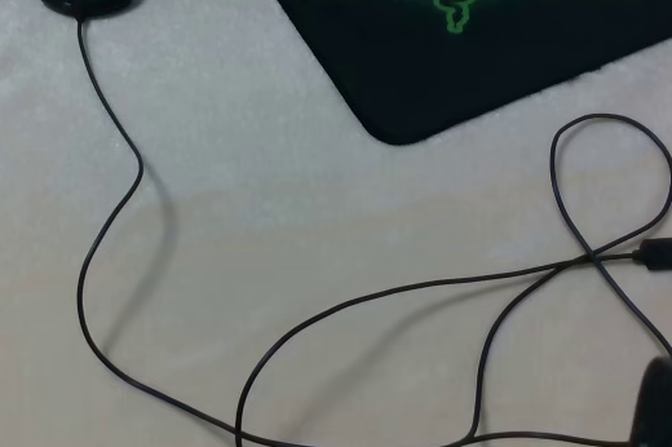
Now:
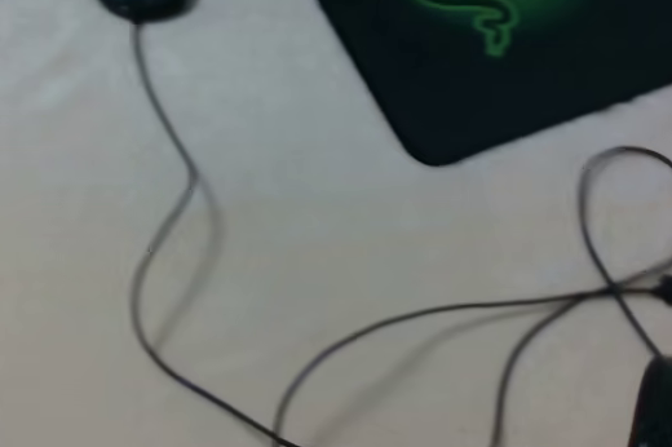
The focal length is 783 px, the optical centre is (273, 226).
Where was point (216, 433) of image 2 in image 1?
[175, 434]
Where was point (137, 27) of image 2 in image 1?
[82, 24]
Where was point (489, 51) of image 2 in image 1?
[449, 29]
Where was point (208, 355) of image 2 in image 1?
[165, 352]
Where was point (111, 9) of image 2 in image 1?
[55, 7]
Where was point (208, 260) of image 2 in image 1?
[162, 253]
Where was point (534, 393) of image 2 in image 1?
[516, 371]
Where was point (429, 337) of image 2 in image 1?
[401, 320]
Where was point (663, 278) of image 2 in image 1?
[644, 243]
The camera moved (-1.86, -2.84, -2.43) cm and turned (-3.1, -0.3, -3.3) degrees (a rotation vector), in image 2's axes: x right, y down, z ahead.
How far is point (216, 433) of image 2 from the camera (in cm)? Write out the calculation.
Match in image 1: (175, 434)
Lens distortion: small
With the camera's turn undone = (175, 434) rotated by (3.1, 0.3, 3.3) degrees = (170, 383)
Shift in y = 383 − 433 = -50 px
Pixels from centre = 383 − 226 = 157 px
Depth = (focal length × move down − pixels from centre × move ahead) ÷ shift = (783 × (-2.84) − 157 × (-2.43)) ÷ (-50) = (-2223.72 − (-381.51)) ÷ (-50) = -1842.21 ÷ (-50) = 36.8 cm
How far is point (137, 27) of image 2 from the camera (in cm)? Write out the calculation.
Match in image 1: (82, 24)
Lens distortion: small
With the camera's turn undone = (82, 24) rotated by (3.1, 0.3, 3.3) degrees = (97, -32)
Shift in y = -32 − 27 = -59 px
Pixels from centre = -32 − 226 = -258 px
Depth = (focal length × move down − pixels from centre × move ahead) ÷ shift = (783 × (-2.84) − (-258) × (-2.43)) ÷ (-59) = (-2223.72 − 626.94) ÷ (-59) = -2850.66 ÷ (-59) = 48.3 cm
